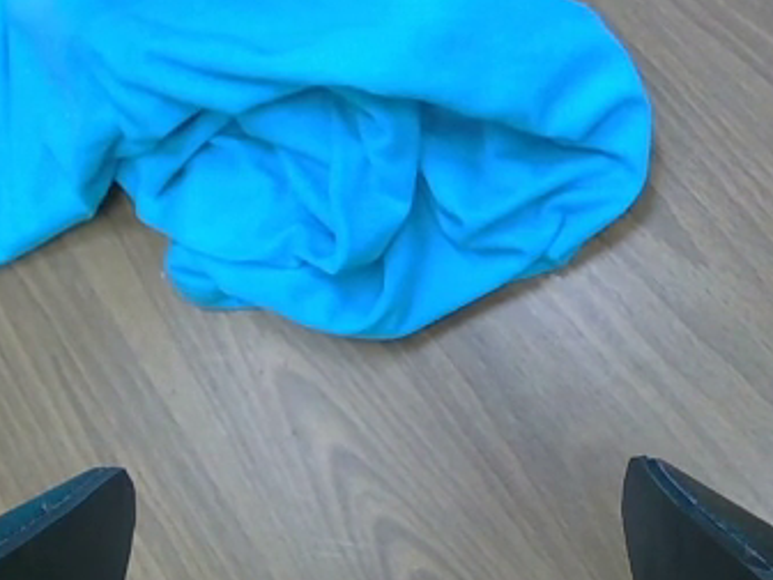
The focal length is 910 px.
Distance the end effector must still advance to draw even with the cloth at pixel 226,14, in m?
Roughly 0.172 m ahead of the tips.
